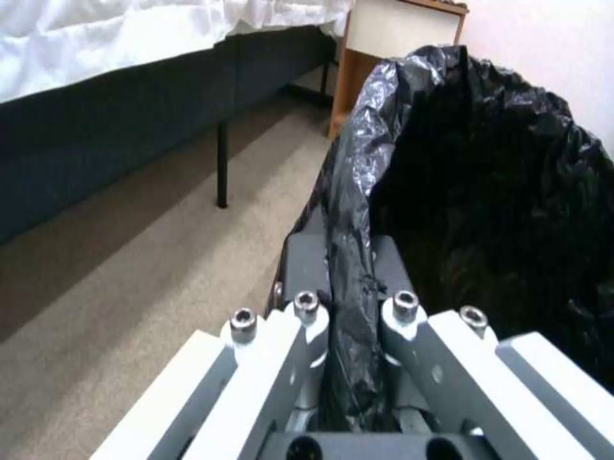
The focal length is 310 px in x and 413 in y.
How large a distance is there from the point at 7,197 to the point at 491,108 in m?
0.419

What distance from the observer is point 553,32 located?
1252mm

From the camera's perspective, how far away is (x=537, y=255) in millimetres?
192

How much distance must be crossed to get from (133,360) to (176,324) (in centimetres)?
7.6

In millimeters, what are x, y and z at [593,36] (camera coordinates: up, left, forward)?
(566, -1127, 1215)

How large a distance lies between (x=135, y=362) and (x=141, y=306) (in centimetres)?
9.3

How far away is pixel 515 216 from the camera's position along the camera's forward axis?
19.4 cm

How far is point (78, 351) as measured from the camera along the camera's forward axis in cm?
46.1

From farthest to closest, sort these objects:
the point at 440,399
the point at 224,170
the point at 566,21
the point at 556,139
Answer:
the point at 566,21 > the point at 224,170 > the point at 556,139 > the point at 440,399

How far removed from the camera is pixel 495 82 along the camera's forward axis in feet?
0.560

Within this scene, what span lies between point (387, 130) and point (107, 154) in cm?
40.2

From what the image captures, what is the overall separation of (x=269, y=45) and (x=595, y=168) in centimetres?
74.5

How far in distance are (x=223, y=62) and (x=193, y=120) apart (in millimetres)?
115

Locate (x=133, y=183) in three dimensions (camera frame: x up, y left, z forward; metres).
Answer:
(0.087, 0.449, 0.802)

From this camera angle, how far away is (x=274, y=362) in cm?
7.4

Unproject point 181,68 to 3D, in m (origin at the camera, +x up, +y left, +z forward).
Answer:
(0.192, 0.201, 0.495)

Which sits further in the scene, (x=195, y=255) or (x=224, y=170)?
(x=224, y=170)

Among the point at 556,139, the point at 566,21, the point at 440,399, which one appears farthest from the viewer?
the point at 566,21

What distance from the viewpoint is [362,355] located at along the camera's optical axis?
0.090 metres

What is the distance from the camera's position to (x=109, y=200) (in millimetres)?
735

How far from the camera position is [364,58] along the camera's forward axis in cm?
130.1

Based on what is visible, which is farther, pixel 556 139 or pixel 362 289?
pixel 556 139

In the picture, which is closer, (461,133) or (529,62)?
(461,133)
